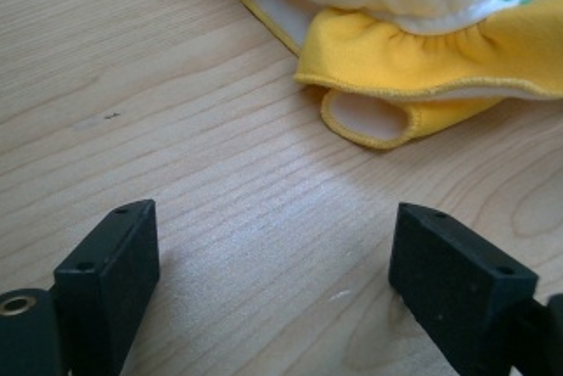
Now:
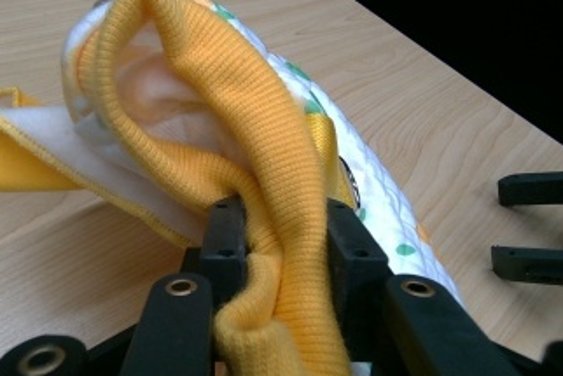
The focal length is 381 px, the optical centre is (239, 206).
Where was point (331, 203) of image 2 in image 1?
out of view
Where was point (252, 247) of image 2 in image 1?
out of view
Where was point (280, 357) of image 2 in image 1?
out of view
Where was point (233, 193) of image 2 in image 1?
out of view
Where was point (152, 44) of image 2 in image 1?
out of view
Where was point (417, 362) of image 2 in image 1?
on the gripper
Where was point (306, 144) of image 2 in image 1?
out of view
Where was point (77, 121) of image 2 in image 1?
out of view
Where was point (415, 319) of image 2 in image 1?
on the gripper
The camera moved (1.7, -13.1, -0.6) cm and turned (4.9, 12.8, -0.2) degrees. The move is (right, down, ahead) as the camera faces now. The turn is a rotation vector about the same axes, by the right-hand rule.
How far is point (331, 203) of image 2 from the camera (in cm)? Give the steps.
Match in image 1: out of view, so can't triangulate
Depth ≈ 9.9 cm
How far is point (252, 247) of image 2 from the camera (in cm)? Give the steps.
Match in image 1: out of view, so can't triangulate
Depth ≈ 9.5 cm
